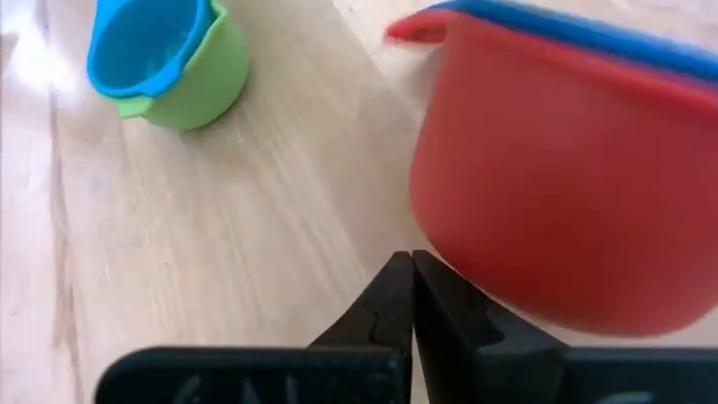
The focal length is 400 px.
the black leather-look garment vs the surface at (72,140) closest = Not visible.
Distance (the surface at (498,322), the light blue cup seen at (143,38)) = 21.9 centimeters.
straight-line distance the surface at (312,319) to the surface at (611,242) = 11.2 centimeters.
